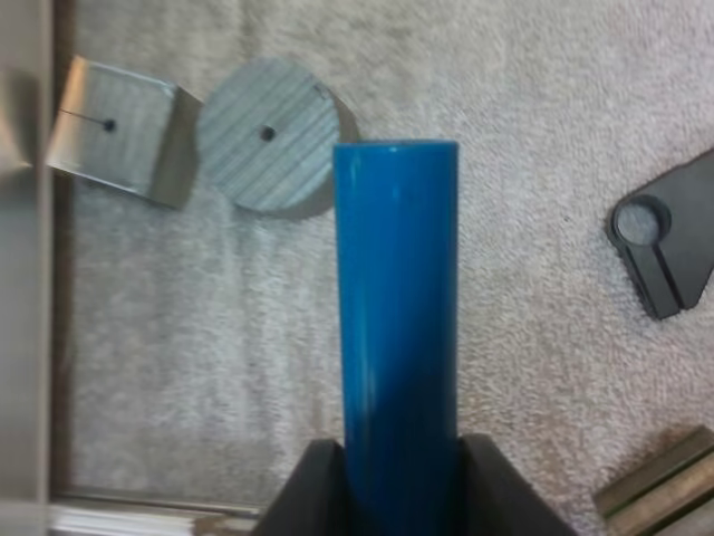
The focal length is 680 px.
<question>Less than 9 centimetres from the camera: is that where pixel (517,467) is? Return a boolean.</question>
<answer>False</answer>
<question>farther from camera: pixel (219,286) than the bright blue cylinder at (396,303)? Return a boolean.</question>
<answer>True</answer>
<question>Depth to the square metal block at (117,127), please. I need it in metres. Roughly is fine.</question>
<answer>0.23 metres</answer>
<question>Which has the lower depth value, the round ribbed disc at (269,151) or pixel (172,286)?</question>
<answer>The round ribbed disc at (269,151)</answer>
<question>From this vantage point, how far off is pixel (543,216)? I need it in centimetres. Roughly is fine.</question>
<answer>23 centimetres</answer>
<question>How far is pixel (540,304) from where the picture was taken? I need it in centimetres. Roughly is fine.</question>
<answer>23 centimetres</answer>
